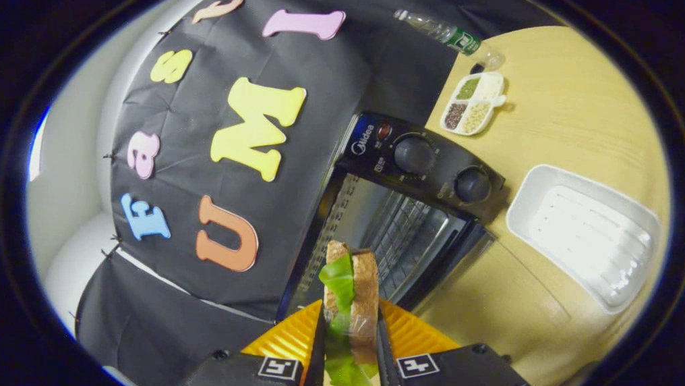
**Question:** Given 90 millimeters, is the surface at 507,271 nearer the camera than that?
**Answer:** Nope.

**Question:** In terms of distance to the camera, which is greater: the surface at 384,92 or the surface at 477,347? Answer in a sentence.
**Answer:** The surface at 384,92, it's more distant.

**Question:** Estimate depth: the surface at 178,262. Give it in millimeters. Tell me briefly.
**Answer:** 725 millimeters or so.

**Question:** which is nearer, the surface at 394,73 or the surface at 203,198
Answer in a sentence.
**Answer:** The surface at 394,73 is closest.

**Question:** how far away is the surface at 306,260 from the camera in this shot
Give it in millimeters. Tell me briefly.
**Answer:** Around 231 millimeters.

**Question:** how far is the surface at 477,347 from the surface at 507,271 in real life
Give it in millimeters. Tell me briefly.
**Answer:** Straight line: 152 millimeters.

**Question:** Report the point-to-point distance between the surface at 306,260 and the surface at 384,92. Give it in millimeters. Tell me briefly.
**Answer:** 603 millimeters

